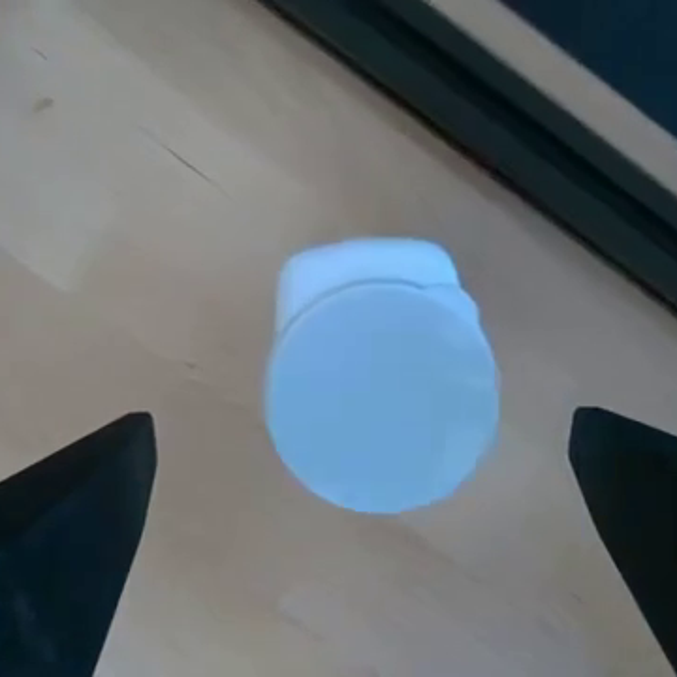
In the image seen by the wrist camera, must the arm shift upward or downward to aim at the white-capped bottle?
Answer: up
